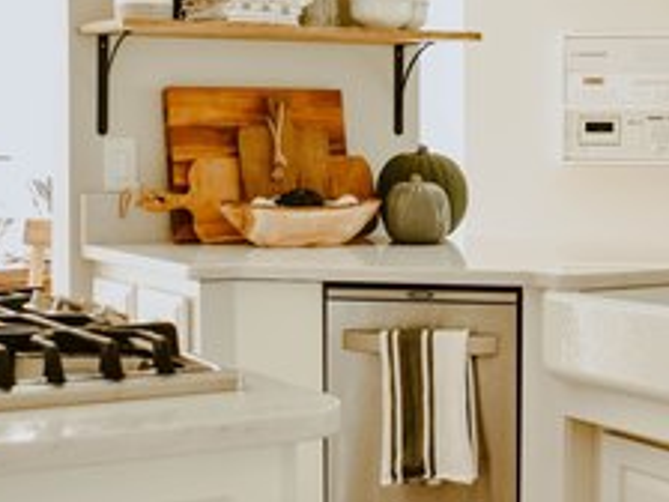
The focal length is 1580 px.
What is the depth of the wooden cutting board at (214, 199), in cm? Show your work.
Endpoints: (212, 152), (217, 244)
Physical span ≈ 20.5 cm
Span in the image = √((217 - 212)² + (244 - 152)²) = 92 px
Depth = focal length × physical span / span in the image = 1580 × 20.5 / 92 = 352.1 cm
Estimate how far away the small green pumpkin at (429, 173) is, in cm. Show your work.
Endpoints: (381, 166), (469, 202)
Physical span ≈ 21.9 cm
Span in the image = √((469 - 381)² + (202 - 166)²) = 95 px
Depth = focal length × physical span / span in the image = 1580 × 21.9 / 95 = 364.2 cm
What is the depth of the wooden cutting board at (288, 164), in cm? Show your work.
Endpoints: (237, 158), (329, 158)
Physical span ≈ 21.4 cm
Span in the image = 329 - 237 = 92 px
Depth = focal length × physical span / span in the image = 1580 × 21.4 / 92 = 367.5 cm
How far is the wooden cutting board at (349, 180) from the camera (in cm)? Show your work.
Endpoints: (325, 178), (374, 178)
Physical span ≈ 11.6 cm
Span in the image = 374 - 325 = 49 px
Depth = focal length × physical span / span in the image = 1580 × 11.6 / 49 = 374.0 cm
